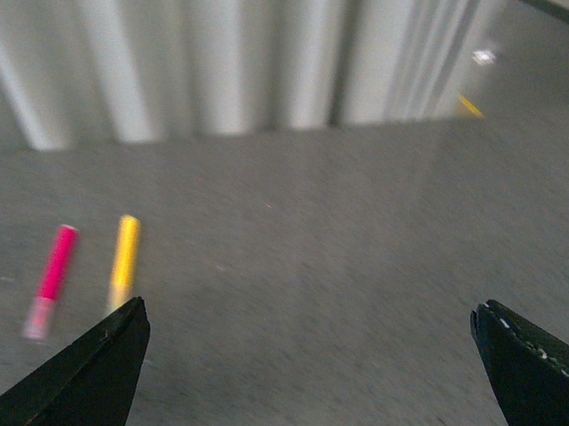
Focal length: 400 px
Input: Give me the side offset to the pink pen at pixel 36,326, measured from the fingertips. Answer in cm.
Output: left by 23.1 cm
Input: The pink pen at pixel 36,326: how far in front of the fingers, along the direction the hand points? Answer in cm.
Output: approx. 19.4 cm
Input: For alignment with the pink pen at pixel 36,326, how much vertical motion in the tool frame does the gripper need? Answer in cm.
Output: down by 20.2 cm
